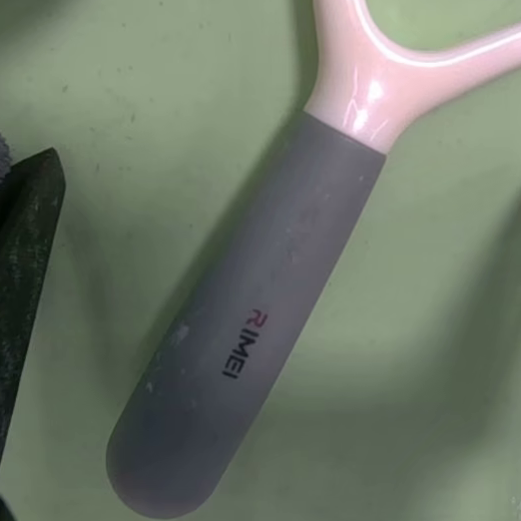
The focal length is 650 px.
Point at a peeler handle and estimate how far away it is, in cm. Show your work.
Pixel: (227, 344)
Opposite edges: (135, 510), (344, 135)
Span in pixels = sqrt((344 - 135)**2 + (510 - 135)**2) = 429 px
True span ~ 8.3 cm
Depth = focal length * true span / span in pixels = 650 * 8.3 / 429 = 12.6 cm
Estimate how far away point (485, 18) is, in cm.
11.9
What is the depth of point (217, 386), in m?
0.117
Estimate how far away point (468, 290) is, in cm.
13.4
